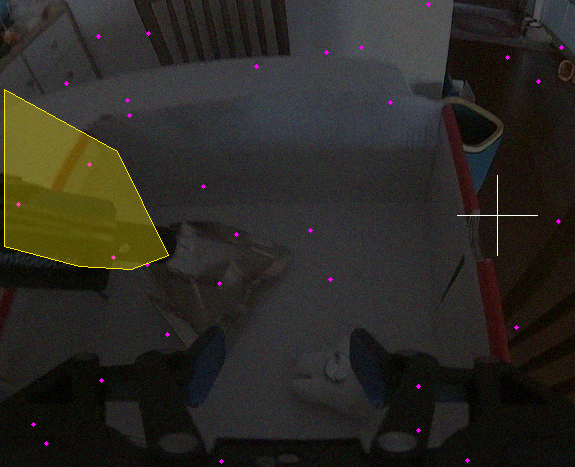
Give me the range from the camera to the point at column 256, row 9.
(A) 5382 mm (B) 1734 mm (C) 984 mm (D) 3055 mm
C

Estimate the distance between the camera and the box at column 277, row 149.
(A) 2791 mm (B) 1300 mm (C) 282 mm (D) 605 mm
C

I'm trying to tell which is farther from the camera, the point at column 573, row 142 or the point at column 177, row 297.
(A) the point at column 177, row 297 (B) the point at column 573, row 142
B

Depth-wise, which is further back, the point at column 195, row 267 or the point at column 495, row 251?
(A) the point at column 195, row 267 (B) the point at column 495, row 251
B

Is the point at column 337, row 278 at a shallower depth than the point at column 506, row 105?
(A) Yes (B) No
A

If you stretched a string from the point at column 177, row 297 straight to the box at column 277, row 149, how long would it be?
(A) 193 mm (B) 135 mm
B

